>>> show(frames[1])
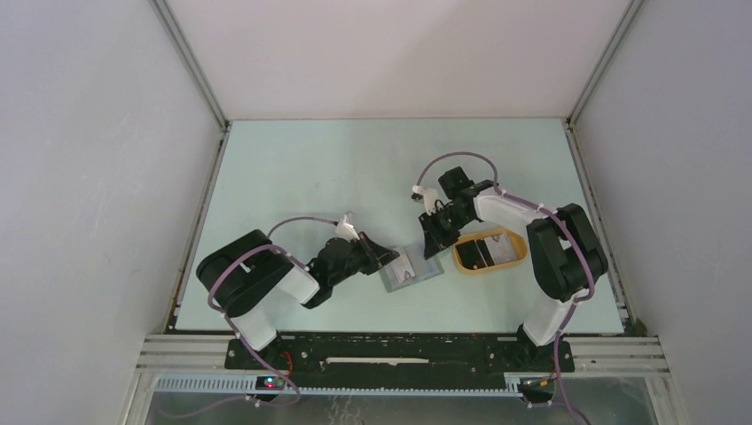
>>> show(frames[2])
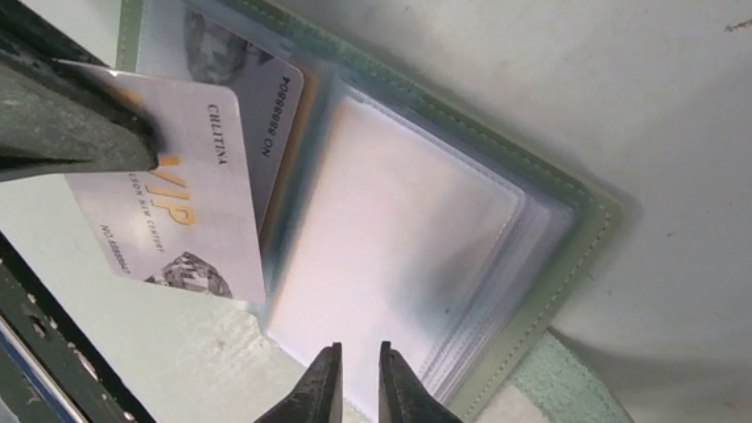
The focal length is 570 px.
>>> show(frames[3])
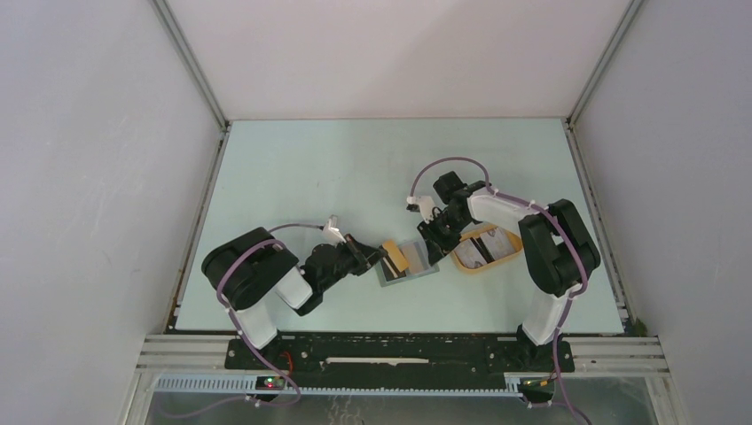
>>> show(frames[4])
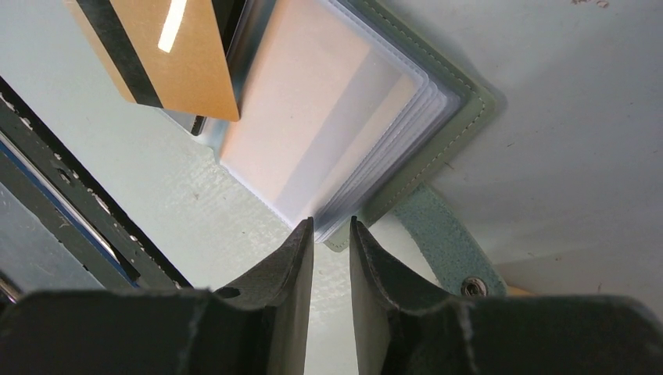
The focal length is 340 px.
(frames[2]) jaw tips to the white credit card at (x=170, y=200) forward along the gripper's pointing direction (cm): 3.7
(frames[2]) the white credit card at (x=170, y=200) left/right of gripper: left
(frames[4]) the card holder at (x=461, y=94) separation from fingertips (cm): 7.6
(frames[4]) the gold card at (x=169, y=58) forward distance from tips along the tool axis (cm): 3.6
